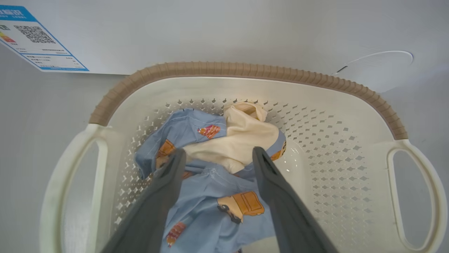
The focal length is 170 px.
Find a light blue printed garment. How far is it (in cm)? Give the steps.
Position in the image: (191, 127)
Edge pixels: (134, 158), (215, 115)
Size in the image = √((215 - 134)² + (158 - 115)²) = 92 px
Real size ≈ 9.2 cm
Depth = focal length × real size / size in the image = 170 × 9.2 / 92 = 17.0 cm
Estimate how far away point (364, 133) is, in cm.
18.6
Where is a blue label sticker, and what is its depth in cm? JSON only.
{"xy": [47, 49], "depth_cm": 17.9}
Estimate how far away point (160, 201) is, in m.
0.069
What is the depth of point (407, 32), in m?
0.178
